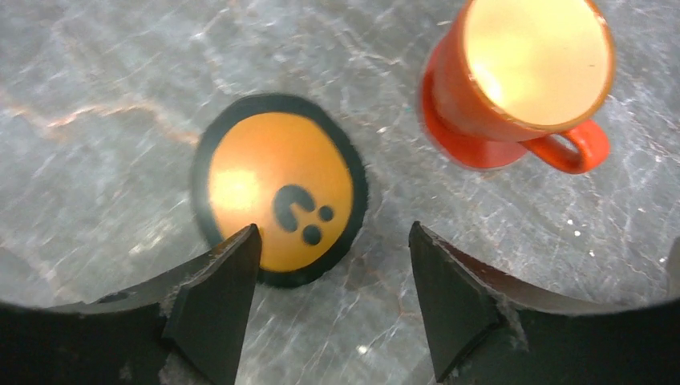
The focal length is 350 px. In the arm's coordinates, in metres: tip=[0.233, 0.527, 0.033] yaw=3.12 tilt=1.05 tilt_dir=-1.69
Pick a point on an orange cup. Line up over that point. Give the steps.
Orange cup: pixel (518, 79)
Going straight down, the gripper lands at: (329, 234)
Gap right in the picture ≈ 0.061 m
Gap up in the picture ≈ 0.054 m
Picture right, in the arm's axes = (cos(yaw), sin(yaw)) = (cos(3.12), sin(3.12)) = (-1.000, 0.022)
Picture up, in the arm's axes = (-sin(yaw), cos(yaw)) = (-0.022, -1.000)
Move = gap right * picture right + gap up * picture up = 0.061 * (-1.000, 0.022) + 0.054 * (-0.022, -1.000) = (-0.062, -0.053) m
Goal = tip + move = (0.233, 0.527) + (-0.062, -0.053) = (0.171, 0.474) m
Length of the move = sqrt((-0.062)^2 + (-0.053)^2) = 0.082 m
Lined up to begin with (within 0.02 m)? 0.082 >= 0.02, so no
